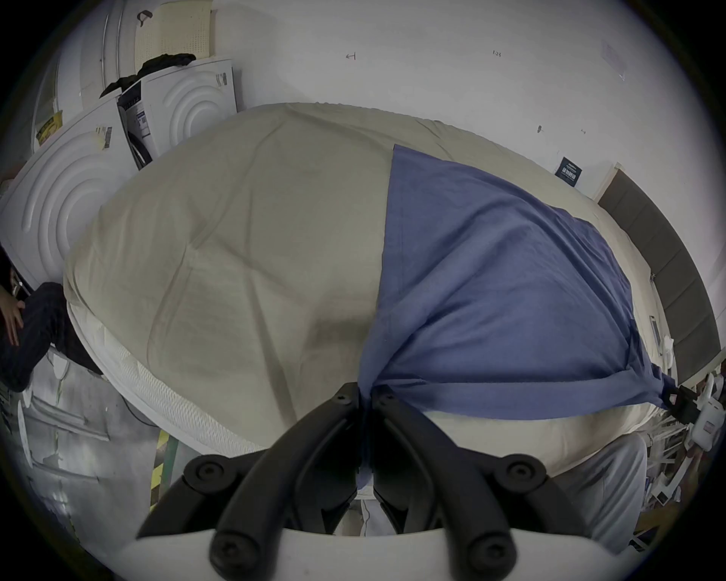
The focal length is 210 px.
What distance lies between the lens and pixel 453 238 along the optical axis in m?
0.24

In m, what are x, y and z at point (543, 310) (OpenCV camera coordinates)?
(0.218, 0.023, 0.200)

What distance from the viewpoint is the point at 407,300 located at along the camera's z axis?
177mm

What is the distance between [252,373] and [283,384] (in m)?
0.03

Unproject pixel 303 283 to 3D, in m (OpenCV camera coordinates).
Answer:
(-0.053, -0.007, 0.188)

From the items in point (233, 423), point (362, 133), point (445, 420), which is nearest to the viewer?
point (233, 423)

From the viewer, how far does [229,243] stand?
206 millimetres

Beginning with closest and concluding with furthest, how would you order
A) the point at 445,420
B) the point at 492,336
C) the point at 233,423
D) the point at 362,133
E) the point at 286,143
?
the point at 233,423
the point at 445,420
the point at 492,336
the point at 286,143
the point at 362,133

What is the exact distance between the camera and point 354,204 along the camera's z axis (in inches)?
10.15

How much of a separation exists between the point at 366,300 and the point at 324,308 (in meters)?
0.04

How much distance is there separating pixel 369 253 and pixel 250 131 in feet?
1.81

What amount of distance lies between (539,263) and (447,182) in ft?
0.65

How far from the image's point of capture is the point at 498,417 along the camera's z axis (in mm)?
140

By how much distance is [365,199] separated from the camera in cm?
26.7

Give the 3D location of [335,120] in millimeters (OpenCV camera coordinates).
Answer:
(-79, -495, 493)

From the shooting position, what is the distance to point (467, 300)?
0.19 m

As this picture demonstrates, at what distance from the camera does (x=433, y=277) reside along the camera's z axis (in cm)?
19.4

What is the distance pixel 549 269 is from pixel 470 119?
38.53 inches

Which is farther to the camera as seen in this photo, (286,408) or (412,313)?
(412,313)

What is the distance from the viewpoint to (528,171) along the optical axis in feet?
1.75

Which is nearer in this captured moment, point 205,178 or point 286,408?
point 286,408

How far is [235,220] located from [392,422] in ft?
0.88

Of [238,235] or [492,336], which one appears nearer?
[492,336]
